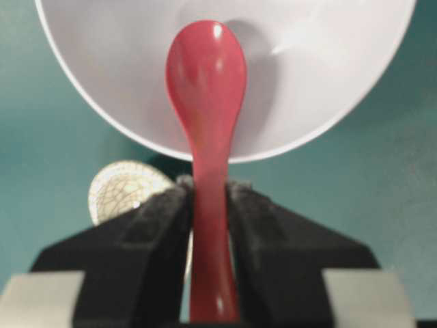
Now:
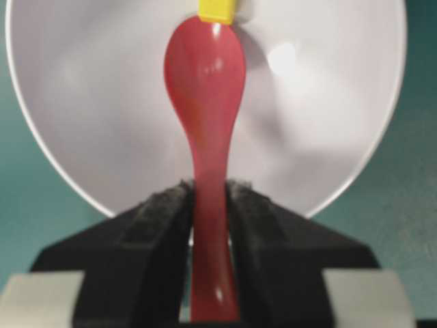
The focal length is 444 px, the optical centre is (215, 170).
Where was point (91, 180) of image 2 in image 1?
[105, 85]
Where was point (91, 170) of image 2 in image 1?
[105, 76]
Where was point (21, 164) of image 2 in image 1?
[32, 88]
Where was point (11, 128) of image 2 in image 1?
[21, 50]
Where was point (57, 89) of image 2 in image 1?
out of view
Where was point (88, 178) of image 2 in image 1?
[102, 83]
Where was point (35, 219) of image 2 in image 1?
[47, 146]
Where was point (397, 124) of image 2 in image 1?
[412, 34]
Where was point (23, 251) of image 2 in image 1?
[35, 179]
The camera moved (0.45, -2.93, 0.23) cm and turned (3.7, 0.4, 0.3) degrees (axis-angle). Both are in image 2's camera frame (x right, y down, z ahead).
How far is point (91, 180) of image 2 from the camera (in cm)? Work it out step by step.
Same point in image 1: (105, 85)
Lens distortion: small
Without the rotation = (105, 85) rotated by (-3.7, -0.4, -0.3) degrees = (102, 115)
Shift in y = 115 - 180 = -65 px
Pixels from centre = 115 - 170 = -55 px
Depth = (focal length × move down - pixels from centre × move ahead) / shift = (444 × (-2.93) - (-55) × 0.23) / (-65) = (-1300.92 - (-12.65)) / (-65) = -1288.27 / (-65) = 19.8 cm
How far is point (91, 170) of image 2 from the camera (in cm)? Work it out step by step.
Same point in image 1: (105, 76)
Lens distortion: small
Without the rotation = (105, 76) rotated by (-3.7, -0.4, -0.3) degrees = (103, 106)
Shift in y = 106 - 170 = -64 px
Pixels from centre = 106 - 170 = -64 px
Depth = (focal length × move down - pixels from centre × move ahead) / shift = (444 × (-2.93) - (-64) × 0.23) / (-64) = (-1300.92 - (-14.72)) / (-64) = -1286.2 / (-64) = 20.1 cm
